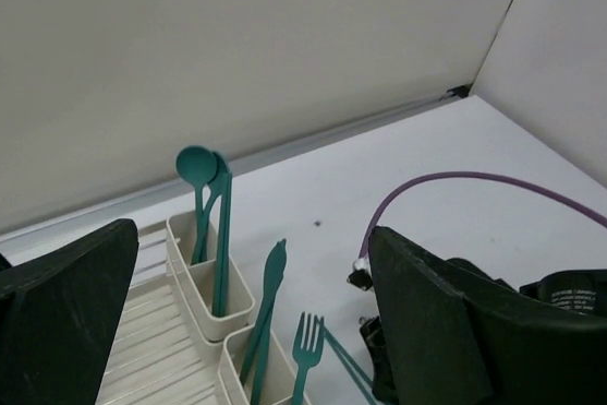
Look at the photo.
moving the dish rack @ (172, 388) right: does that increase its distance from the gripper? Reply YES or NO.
NO
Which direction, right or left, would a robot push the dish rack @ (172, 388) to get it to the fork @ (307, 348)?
right
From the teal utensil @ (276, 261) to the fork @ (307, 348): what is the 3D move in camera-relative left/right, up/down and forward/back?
right 2.4 centimeters; down 6.5 centimeters; back 1.4 centimeters
